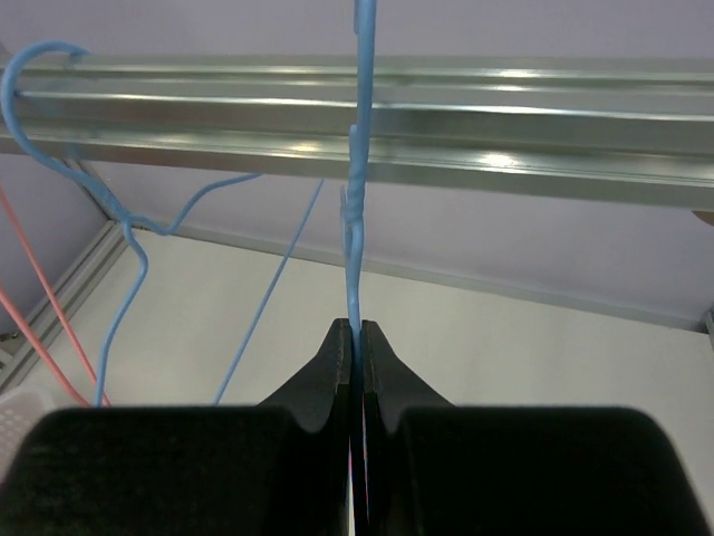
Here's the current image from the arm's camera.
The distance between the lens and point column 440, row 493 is 3.0 centimetres.
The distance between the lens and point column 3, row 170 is 67.3 centimetres.
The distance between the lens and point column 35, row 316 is 70.4 centimetres.
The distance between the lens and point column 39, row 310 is 70.9 centimetres.
